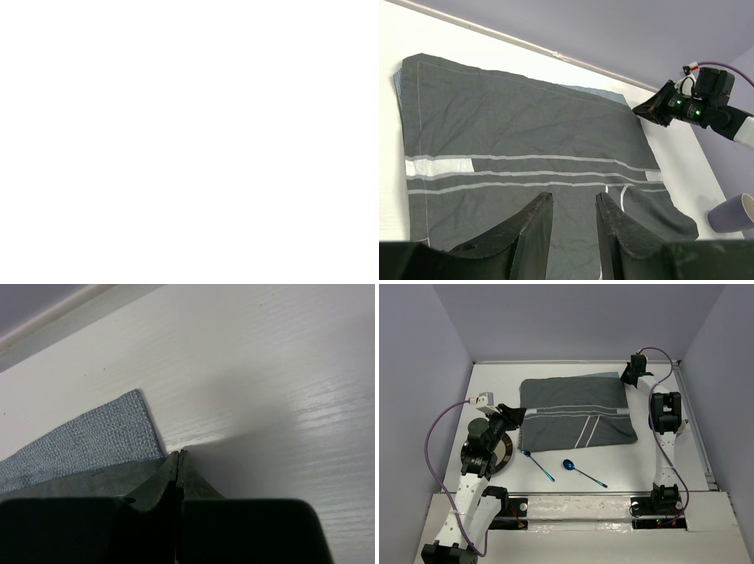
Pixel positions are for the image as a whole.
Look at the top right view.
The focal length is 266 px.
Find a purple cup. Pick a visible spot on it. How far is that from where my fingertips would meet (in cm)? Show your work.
Where the fingertips would meet: pixel (574, 194), depth ≈ 14.9 cm
Purple cup: pixel (735, 212), depth ≈ 63.4 cm
Ahead = object depth − fingertip depth = 63.4 − 14.9 = 48.5 cm
Right of the fingertips ≈ 36.9 cm
Down from the fingertips ≈ 9.7 cm
Total distance = √(ahead² + right² + down²) = √(48.5² + 36.9² + 9.7²) = 61.7 cm
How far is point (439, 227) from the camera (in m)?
0.332
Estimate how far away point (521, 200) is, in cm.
41.4
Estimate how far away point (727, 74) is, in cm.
52.4
